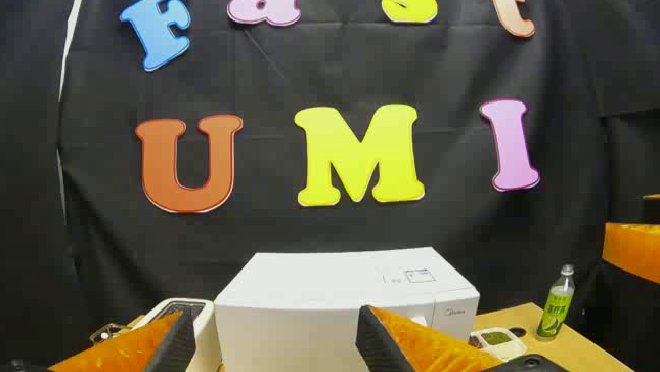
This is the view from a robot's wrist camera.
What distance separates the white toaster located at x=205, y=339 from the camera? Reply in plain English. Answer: The camera is 0.472 m from the white toaster located at x=205, y=339.
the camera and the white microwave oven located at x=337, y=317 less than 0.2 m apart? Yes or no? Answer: No
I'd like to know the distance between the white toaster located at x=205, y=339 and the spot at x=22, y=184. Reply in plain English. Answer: Looks like 0.649 m.
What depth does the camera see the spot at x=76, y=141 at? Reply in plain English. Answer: Depth: 0.707 m.
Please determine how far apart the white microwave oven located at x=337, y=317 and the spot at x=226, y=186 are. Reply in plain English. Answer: My estimate is 0.519 m.
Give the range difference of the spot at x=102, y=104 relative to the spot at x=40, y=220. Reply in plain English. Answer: Roughly 0.118 m.
